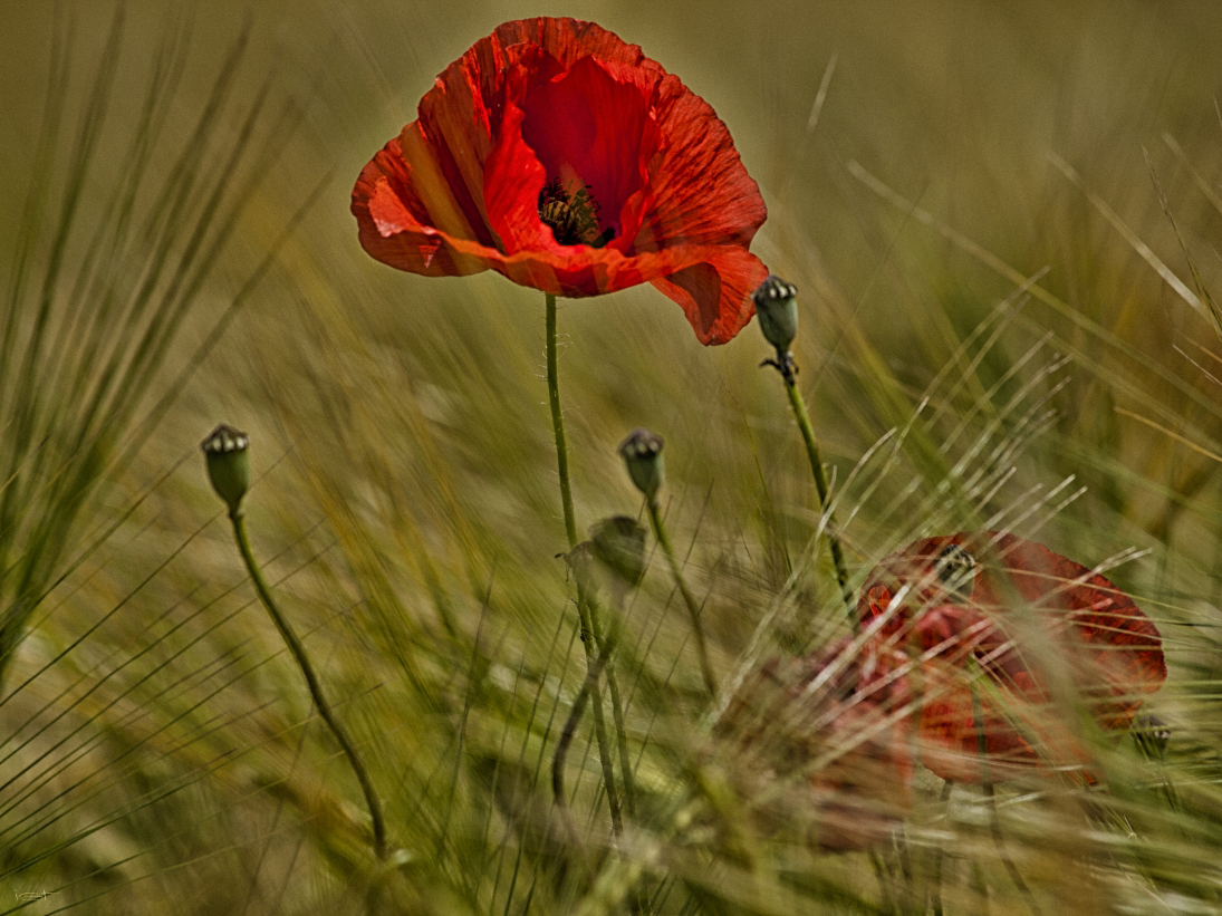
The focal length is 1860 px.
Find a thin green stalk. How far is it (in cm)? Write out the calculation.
Position in the image: (581, 590)
Opposite edges: (545, 293), (615, 836)
Apparent size = sqrt((615 - 545)^2 + (836 - 293)^2) = 547 px
Physical size: about 9.9 cm
Depth = focal length * physical size / apparent size = 1860 * 9.9 / 547 = 33.7 cm
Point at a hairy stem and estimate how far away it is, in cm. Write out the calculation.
Position in the image: (313, 684)
Opposite edges: (230, 513), (384, 858)
Apparent size = sqrt((384 - 230)^2 + (858 - 513)^2) = 378 px
Physical size: about 6.5 cm
Depth = focal length * physical size / apparent size = 1860 * 6.5 / 378 = 32.0 cm
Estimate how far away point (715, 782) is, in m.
0.304
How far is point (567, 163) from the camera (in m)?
0.372
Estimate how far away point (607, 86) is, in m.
0.352
